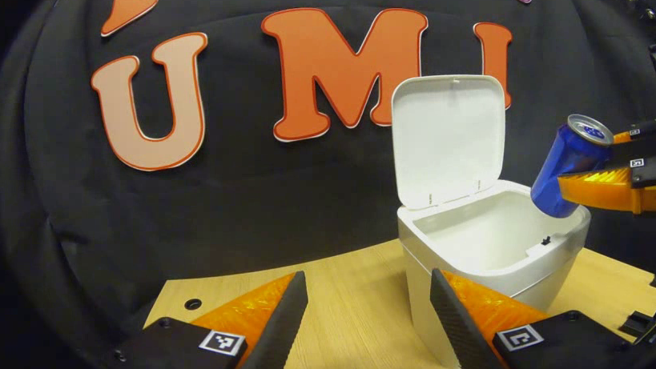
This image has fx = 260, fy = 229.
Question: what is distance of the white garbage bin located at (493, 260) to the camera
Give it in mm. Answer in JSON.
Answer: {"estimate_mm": 382}

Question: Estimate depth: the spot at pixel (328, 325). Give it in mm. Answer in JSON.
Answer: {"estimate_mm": 505}

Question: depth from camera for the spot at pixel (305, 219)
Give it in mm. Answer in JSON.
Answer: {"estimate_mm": 637}

